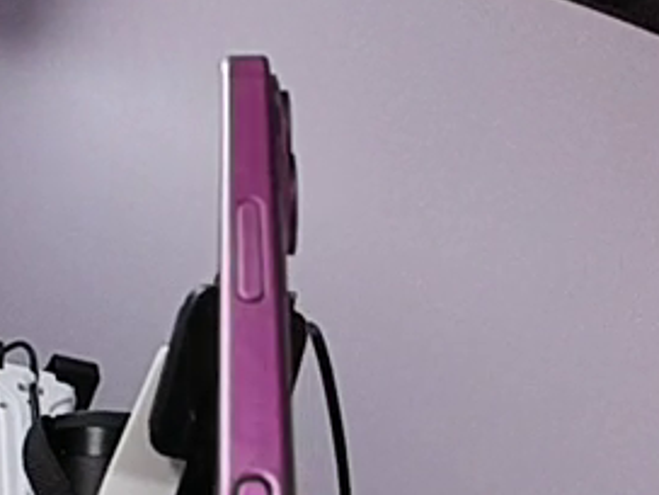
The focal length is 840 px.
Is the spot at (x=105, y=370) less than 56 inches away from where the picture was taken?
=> yep
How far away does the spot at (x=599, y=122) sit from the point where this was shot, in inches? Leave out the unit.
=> 35.0
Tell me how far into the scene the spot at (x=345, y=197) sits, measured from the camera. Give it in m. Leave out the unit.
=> 0.823
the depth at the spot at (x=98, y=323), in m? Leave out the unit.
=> 0.763
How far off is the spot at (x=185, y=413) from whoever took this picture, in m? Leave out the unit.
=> 0.228
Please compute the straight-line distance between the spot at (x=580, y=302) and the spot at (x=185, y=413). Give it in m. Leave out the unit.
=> 0.703
